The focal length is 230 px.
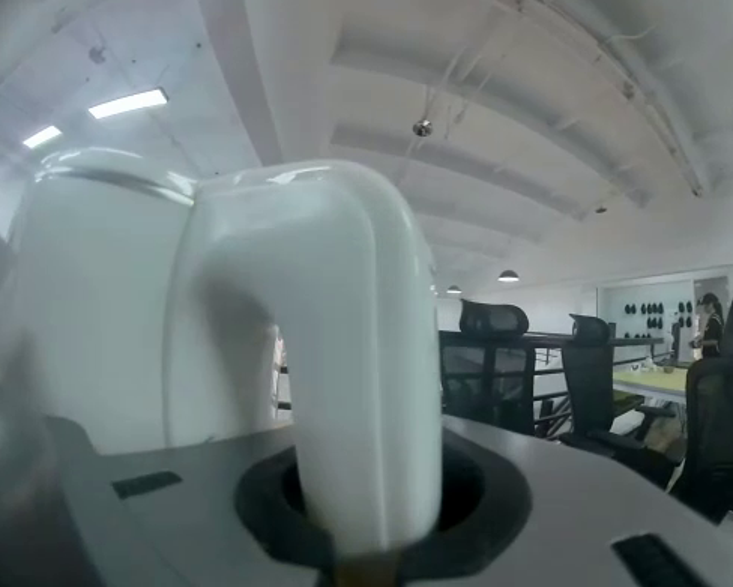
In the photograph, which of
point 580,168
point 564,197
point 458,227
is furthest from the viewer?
point 458,227

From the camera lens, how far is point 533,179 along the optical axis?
121.02 inches

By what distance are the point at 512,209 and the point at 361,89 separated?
12.275 ft

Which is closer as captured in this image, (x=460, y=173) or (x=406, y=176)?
(x=460, y=173)

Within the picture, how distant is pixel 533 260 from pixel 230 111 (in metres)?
6.777

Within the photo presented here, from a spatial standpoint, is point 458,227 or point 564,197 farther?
point 458,227

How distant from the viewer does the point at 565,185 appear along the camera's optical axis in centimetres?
288.9

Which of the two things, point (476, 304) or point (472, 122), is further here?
point (472, 122)

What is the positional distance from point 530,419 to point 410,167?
152.65 inches

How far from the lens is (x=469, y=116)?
88.23 inches

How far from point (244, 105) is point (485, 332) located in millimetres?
1784

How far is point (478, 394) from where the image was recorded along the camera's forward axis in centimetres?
76.5

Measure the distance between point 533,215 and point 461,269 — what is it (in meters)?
2.460

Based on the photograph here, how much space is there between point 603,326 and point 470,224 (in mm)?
4643

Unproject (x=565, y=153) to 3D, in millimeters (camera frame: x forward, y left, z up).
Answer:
(2214, -2826, 2080)

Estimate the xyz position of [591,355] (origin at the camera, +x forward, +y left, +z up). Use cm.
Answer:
(81.6, -115.6, -32.8)

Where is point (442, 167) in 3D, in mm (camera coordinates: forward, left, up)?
(3199, -1171, 2036)

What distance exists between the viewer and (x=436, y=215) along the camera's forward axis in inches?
183.36

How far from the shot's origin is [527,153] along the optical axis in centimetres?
254.5

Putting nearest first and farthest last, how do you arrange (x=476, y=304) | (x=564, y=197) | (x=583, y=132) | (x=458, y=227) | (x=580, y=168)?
(x=476, y=304)
(x=583, y=132)
(x=580, y=168)
(x=564, y=197)
(x=458, y=227)

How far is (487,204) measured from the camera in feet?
13.484

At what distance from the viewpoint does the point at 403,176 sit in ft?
12.510

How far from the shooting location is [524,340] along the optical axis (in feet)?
2.845
